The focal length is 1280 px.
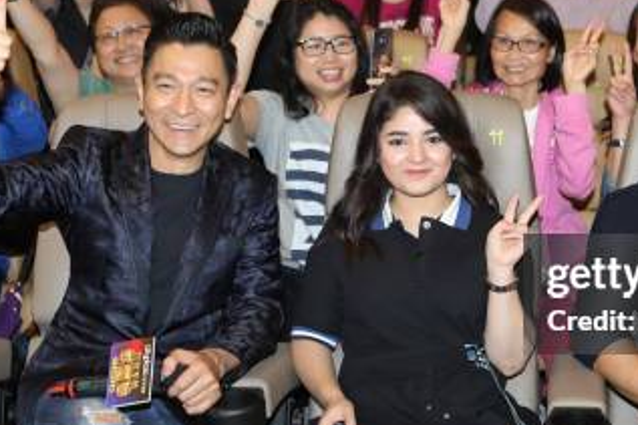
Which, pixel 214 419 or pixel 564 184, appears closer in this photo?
pixel 214 419

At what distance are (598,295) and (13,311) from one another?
153 centimetres

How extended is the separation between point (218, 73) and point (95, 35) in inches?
38.3

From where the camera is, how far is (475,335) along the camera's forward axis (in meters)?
2.79

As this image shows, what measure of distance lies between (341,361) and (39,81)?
1.91 meters

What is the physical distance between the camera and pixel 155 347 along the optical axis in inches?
108

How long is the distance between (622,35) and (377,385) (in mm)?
1992

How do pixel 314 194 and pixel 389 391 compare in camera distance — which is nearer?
pixel 389 391

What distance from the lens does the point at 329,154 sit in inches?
130

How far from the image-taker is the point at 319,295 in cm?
284

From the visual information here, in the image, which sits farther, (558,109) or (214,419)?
(558,109)

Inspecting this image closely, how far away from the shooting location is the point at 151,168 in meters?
2.95

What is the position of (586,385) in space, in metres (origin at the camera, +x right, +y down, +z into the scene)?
(0.56, 0.36, 2.64)

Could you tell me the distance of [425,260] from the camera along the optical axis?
2.81m

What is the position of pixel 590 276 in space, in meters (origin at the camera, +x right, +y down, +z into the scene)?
(0.60, 0.14, 2.81)

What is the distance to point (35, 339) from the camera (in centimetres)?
315

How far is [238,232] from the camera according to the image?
9.53ft

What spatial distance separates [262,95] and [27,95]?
0.67 m

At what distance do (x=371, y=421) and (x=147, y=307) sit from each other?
1.85ft

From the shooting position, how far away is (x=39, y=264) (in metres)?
3.12

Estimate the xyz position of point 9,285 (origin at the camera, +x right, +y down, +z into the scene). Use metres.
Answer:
(-0.82, 0.19, 3.46)
